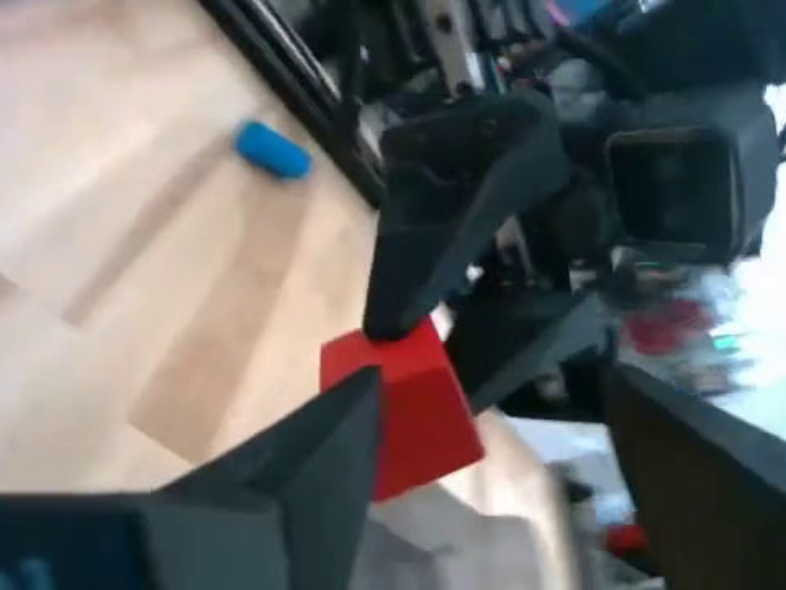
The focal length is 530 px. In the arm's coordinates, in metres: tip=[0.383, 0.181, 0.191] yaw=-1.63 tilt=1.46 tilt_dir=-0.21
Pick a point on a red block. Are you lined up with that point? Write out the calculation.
Red block: at (405, 408)
Spot straight below the gripper: (447, 416)
Error right in the image ~ -0.007 m
Error up in the image ~ 0.000 m
Image right, in the arm's axes = (cos(yaw), sin(yaw)) = (cos(-1.63), sin(-1.63)) = (-0.059, -0.998)
Image up, in the arm's axes = (-sin(yaw), cos(yaw)) = (0.998, -0.059)
Move = error right * image right + error up * image up = -0.007 * (-0.059, -0.998) + 0.000 * (0.998, -0.059) = (0.000, 0.007) m
New position = tip + move = (0.383, 0.181) + (0.000, 0.007) = (0.383, 0.188) m
Length of the move = sqrt(0.000**2 + 0.007**2) = 0.007 m
Lined up (within 0.02 m)? 0.007 < 0.02, so yes
